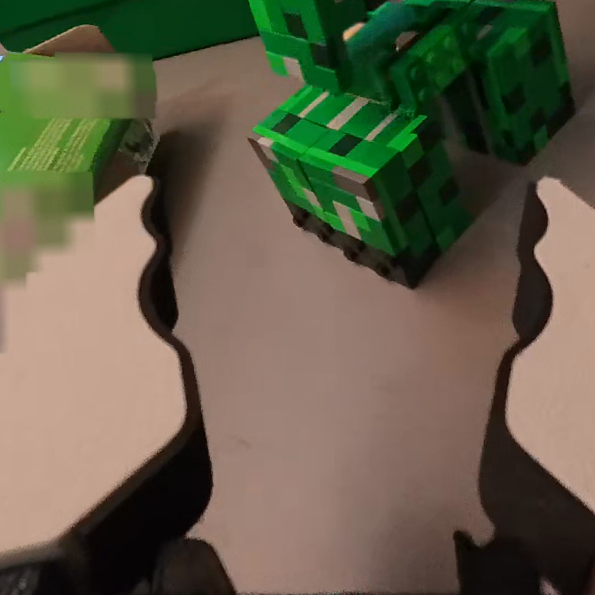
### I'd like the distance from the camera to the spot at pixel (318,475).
Approx. 183 millimetres.

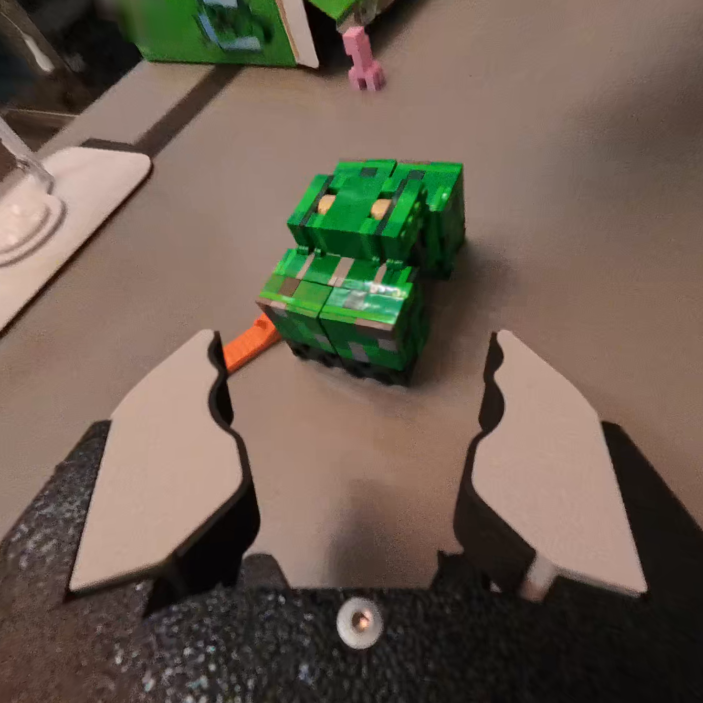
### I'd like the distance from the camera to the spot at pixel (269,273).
Approx. 250 millimetres.

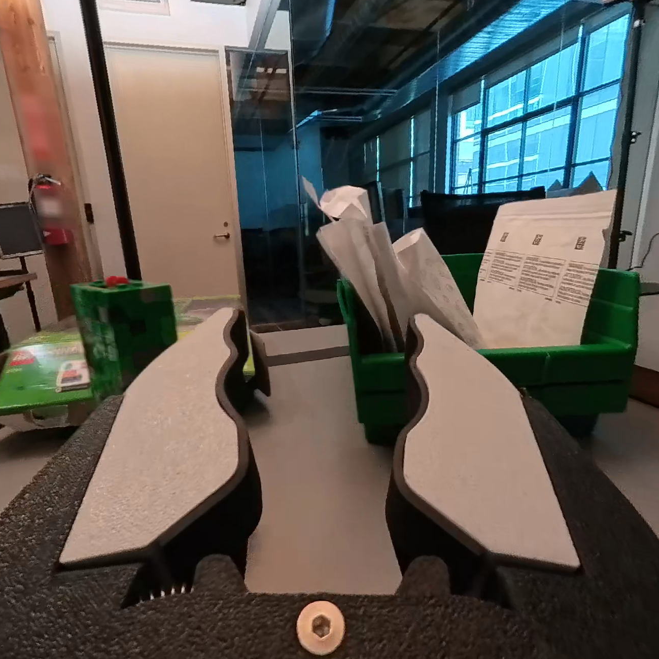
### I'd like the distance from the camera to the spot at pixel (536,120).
Approx. 4773 millimetres.

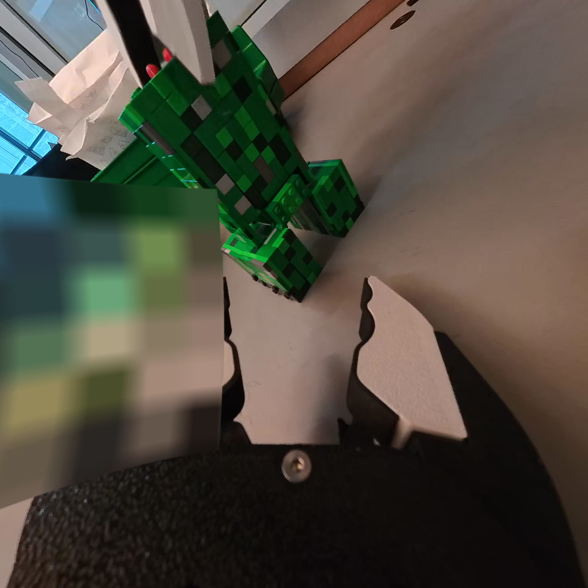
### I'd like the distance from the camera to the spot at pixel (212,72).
Approx. 103 millimetres.

